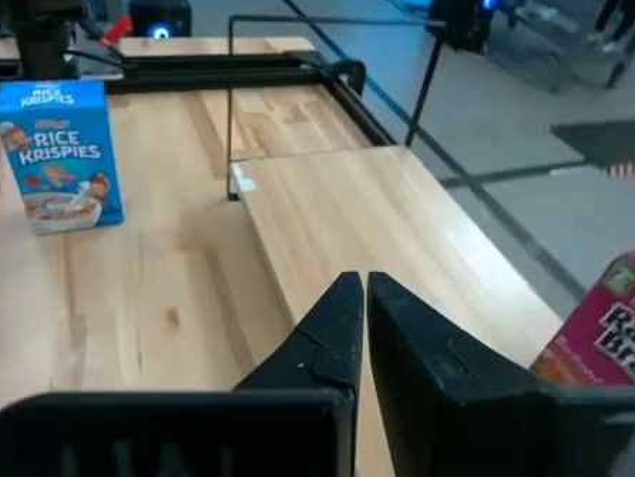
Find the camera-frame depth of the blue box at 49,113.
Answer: 33.3 cm.
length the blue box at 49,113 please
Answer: 12.7 cm.
